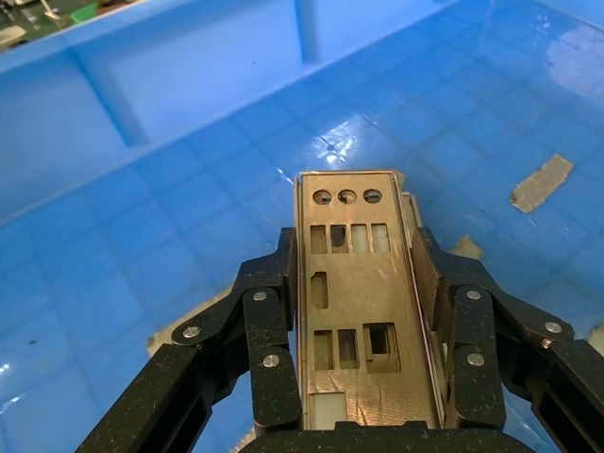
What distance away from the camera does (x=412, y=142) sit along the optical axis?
21.2 centimetres

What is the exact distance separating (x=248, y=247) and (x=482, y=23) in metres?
0.216

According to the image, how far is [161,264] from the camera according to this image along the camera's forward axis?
18.6 cm

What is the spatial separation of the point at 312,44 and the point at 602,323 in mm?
201

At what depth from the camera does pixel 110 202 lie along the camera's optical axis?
20.9cm

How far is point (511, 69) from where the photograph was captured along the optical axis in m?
0.235

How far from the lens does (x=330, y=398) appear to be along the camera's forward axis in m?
0.131

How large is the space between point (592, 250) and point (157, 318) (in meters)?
0.185

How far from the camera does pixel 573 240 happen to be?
6.69 inches

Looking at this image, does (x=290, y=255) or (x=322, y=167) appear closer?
(x=290, y=255)

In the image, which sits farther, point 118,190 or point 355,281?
point 118,190

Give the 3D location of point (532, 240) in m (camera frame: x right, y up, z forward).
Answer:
(0.100, -0.006, 0.172)

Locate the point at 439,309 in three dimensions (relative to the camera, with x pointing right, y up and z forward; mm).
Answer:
(44, -26, 128)

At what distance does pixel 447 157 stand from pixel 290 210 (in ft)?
0.276

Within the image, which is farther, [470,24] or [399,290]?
[470,24]

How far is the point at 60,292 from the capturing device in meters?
0.183

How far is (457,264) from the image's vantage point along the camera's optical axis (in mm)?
132

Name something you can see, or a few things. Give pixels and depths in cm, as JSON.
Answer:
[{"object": "tray floor", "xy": [115, 237], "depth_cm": 19.7}]
